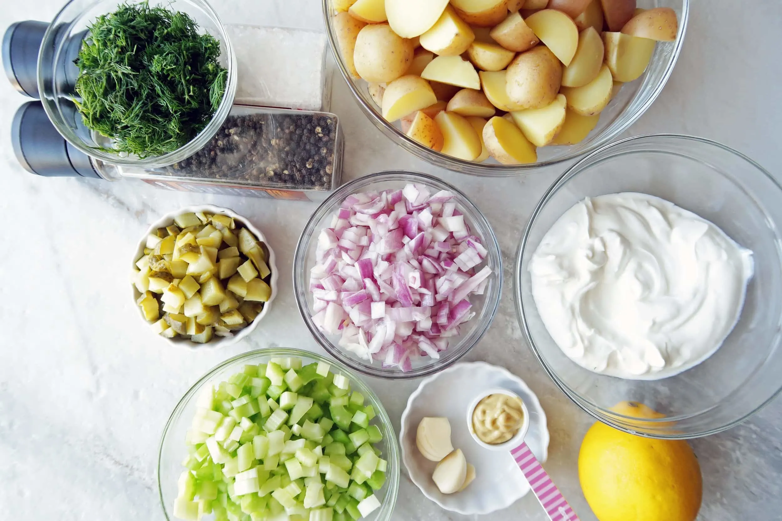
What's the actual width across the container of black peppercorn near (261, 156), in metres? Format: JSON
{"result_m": 0.048}

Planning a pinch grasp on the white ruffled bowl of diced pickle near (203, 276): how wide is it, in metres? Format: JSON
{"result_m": 0.077}

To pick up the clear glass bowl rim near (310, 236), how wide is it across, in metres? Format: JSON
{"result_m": 0.114}

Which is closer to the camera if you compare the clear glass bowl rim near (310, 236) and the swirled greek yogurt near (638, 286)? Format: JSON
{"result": "swirled greek yogurt"}

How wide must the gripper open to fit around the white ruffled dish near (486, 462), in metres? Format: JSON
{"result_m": 0.084}

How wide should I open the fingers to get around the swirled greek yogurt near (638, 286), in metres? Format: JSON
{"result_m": 0.106}

